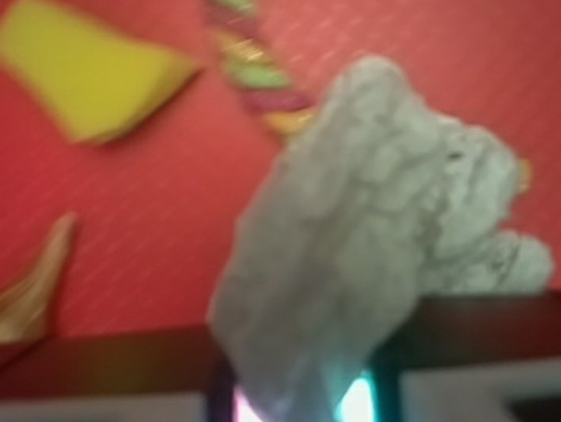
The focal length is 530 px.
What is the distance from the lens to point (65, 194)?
0.669 ft

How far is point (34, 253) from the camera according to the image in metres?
0.208

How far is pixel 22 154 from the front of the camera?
203 millimetres

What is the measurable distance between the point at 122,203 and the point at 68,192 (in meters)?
0.022

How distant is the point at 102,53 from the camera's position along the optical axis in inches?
6.58

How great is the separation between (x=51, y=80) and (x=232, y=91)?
0.061 metres

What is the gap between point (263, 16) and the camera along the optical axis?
18.9 cm

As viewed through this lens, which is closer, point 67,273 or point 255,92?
point 255,92

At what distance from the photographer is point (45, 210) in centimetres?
20.6

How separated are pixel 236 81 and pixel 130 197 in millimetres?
61

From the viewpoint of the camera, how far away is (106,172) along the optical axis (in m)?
0.201

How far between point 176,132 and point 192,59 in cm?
2.8

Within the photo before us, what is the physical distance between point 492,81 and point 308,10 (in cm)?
7.3

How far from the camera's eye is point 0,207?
207mm

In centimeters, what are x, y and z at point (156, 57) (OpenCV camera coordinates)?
(-4.0, -4.9, 16.7)

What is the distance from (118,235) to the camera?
8.05 inches

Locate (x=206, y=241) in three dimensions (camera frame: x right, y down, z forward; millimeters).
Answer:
(-28, 12, 202)

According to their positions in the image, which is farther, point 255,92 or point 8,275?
point 8,275

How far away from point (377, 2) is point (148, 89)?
8.9 cm

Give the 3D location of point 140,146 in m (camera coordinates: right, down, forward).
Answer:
(-0.053, -0.024, 0.199)
